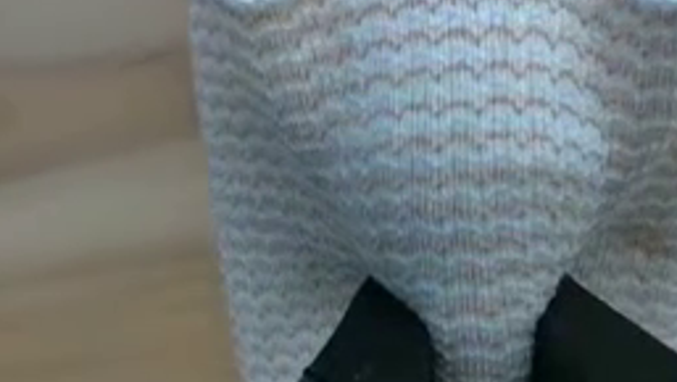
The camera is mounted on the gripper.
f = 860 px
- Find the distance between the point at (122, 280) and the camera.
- about 15.5 cm
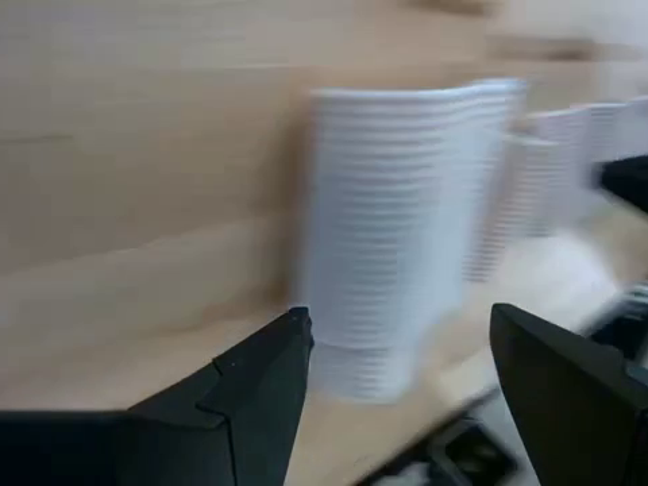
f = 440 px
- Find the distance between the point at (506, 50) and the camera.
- about 17.5 cm
